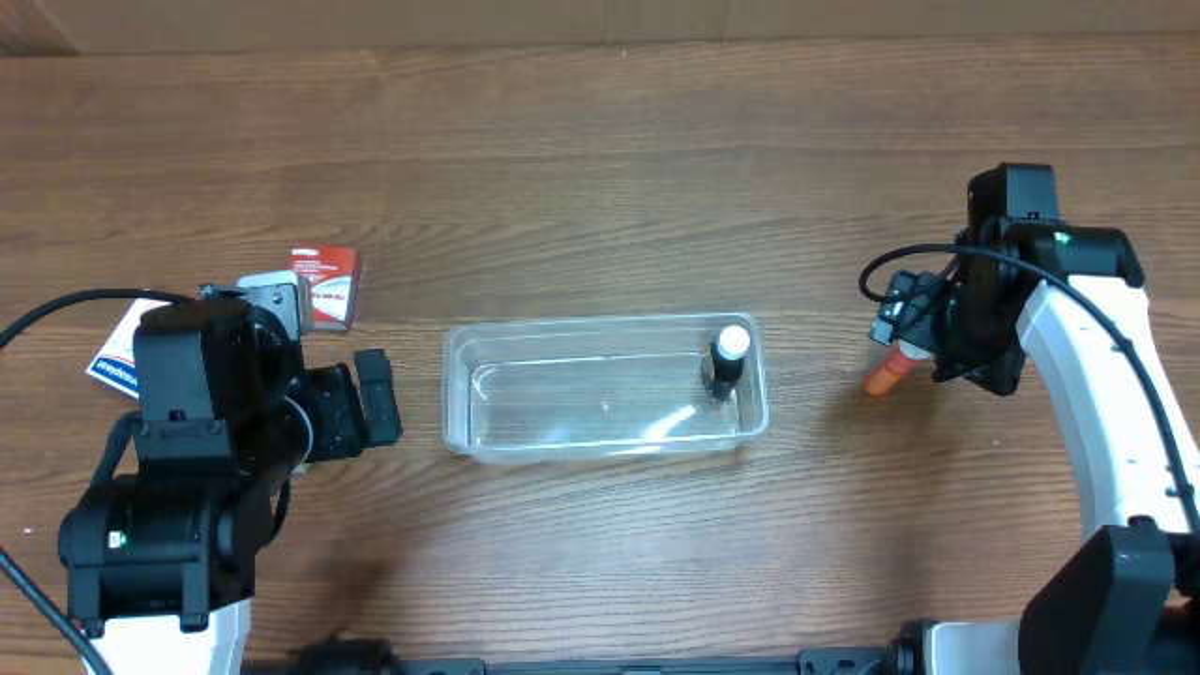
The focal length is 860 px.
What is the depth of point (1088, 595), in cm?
43.1
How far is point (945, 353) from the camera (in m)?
0.726
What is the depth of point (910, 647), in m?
0.706
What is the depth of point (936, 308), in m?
0.731
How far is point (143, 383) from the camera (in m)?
0.438
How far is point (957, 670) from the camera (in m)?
0.634
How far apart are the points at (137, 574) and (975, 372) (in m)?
0.633
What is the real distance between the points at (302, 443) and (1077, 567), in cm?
44.8
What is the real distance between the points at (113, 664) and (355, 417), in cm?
21.5
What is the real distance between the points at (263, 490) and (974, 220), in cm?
54.1
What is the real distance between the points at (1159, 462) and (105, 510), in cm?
52.9
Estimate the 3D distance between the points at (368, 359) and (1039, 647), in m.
0.449
